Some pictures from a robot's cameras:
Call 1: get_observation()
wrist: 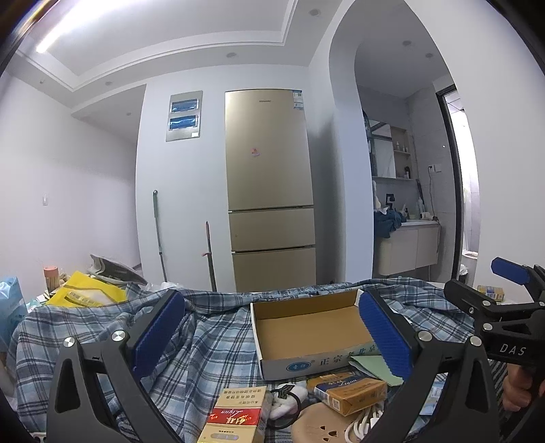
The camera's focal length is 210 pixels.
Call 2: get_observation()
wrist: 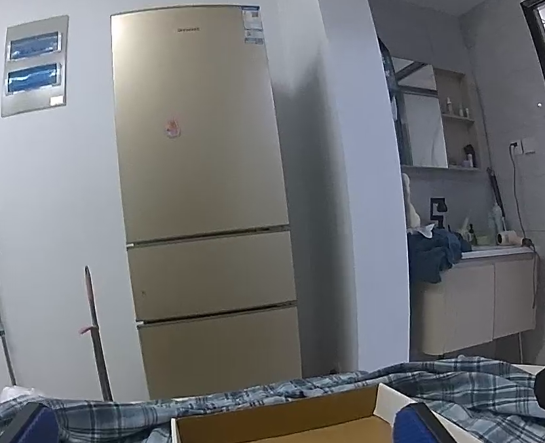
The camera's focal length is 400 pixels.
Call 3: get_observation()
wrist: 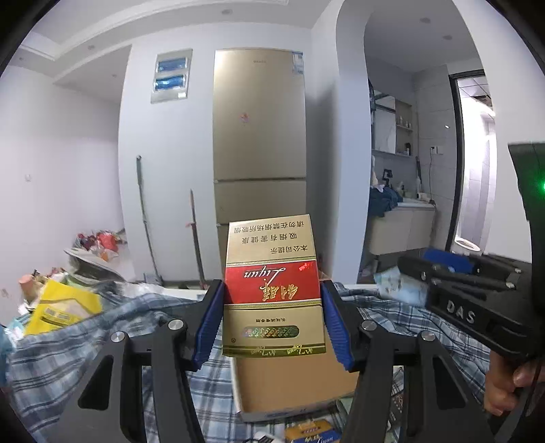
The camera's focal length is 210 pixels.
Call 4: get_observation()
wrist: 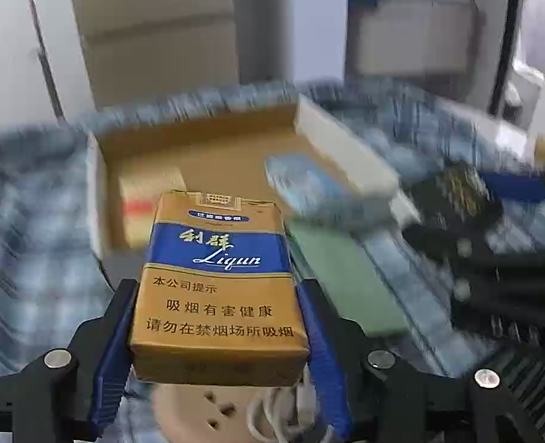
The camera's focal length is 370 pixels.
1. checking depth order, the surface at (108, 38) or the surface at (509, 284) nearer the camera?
the surface at (509, 284)
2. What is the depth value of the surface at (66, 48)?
~118.5cm
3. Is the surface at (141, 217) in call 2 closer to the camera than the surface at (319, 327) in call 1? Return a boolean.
false
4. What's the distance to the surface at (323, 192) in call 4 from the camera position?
~30.6cm
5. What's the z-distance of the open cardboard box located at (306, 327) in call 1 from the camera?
~36.2cm
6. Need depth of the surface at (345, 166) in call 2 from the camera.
~146.8cm
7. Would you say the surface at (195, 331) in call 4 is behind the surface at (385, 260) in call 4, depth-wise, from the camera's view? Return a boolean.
false
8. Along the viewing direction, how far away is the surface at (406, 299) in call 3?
~15.4cm
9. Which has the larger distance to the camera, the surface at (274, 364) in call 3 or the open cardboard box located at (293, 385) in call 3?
the surface at (274, 364) in call 3
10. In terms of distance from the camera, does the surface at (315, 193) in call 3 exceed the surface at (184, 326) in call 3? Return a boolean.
true
